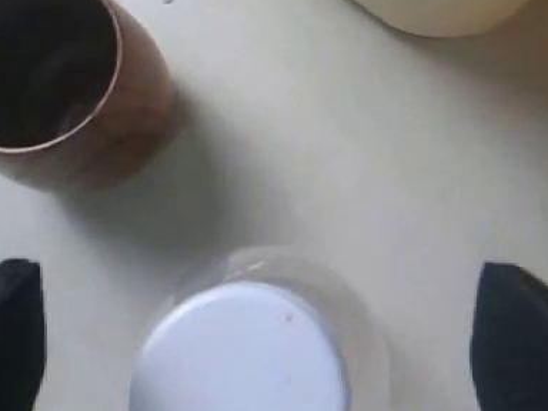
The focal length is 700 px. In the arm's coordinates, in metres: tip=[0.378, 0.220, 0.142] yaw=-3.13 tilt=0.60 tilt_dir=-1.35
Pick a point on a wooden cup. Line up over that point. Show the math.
Wooden cup: pixel (44, 77)
Going straight down, the gripper lands at: (263, 308)
Gap right in the picture ~ -0.105 m
Gap up in the picture ~ 0.083 m
Picture right, in the arm's axes = (cos(yaw), sin(yaw)) = (cos(-3.13), sin(-3.13)) = (-1.000, -0.012)
Picture up, in the arm's axes = (-sin(yaw), cos(yaw)) = (0.012, -1.000)
Move = gap right * picture right + gap up * picture up = -0.105 * (-1.000, -0.012) + 0.083 * (0.012, -1.000) = (0.106, -0.082) m
New position = tip + move = (0.378, 0.220) + (0.106, -0.082) = (0.484, 0.138) m
Distance to move = sqrt(0.106**2 + (-0.082)**2) = 0.134 m
Lined up already (within 0.02 m)? 0.134 >= 0.02, so no
